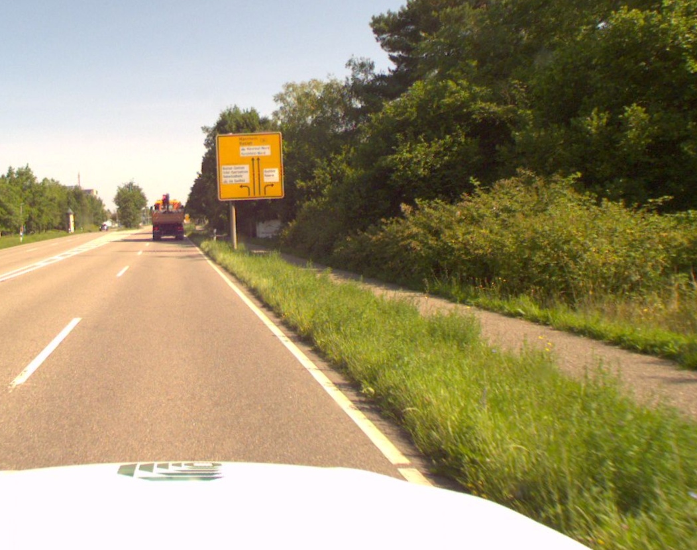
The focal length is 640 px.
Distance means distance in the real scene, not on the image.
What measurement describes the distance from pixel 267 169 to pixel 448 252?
1848 centimetres

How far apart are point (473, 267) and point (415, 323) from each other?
23.3 ft

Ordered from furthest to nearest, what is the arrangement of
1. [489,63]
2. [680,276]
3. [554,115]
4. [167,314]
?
[489,63]
[554,115]
[680,276]
[167,314]

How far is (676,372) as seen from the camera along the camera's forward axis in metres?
7.64

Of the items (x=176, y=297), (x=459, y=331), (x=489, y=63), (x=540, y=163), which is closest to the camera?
(x=459, y=331)

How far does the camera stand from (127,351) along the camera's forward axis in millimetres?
7176

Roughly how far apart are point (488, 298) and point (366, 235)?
8517 mm

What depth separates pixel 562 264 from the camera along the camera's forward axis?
1279 cm

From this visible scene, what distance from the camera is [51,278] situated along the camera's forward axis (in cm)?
1627

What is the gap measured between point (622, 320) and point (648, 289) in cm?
219

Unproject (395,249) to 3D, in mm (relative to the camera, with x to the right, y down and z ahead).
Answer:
(942, -655, 17012)

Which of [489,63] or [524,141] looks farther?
[489,63]

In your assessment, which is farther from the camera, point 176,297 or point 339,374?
point 176,297

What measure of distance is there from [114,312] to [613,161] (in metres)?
12.3

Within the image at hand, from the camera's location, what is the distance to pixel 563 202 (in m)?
14.9

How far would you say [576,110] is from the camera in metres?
21.1

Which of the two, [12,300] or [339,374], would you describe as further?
[12,300]

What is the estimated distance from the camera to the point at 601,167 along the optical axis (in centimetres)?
1688

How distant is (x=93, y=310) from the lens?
10127 millimetres

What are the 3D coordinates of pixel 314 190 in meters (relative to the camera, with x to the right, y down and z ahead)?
(-2.06, -4.28, 33.89)

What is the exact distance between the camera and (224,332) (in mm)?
8564

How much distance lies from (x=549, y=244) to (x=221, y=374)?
8227 mm

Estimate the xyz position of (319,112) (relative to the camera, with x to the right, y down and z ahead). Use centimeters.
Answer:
(-233, -1101, 4462)
